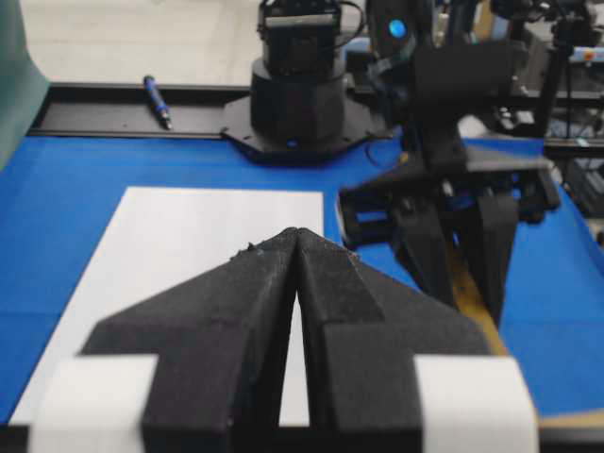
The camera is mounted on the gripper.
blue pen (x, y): column 157, row 101
